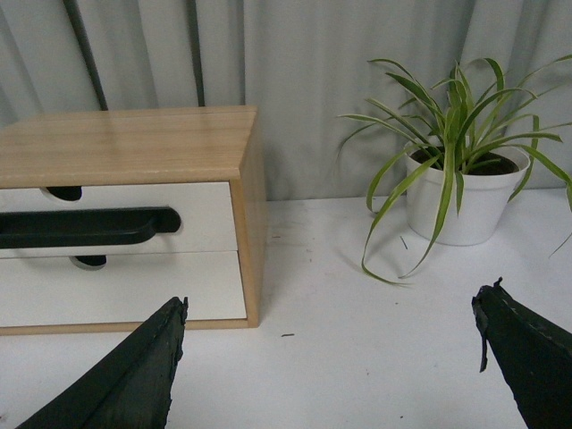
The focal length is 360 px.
Straight-line range from the fingertips to the drawer near (45, 290): 42.4 centimetres.
The arm's lateral step to align the jaws with the handle is 18.1 centimetres left.
The remaining forward travel before the fingers are even with the handle is 20.7 centimetres.
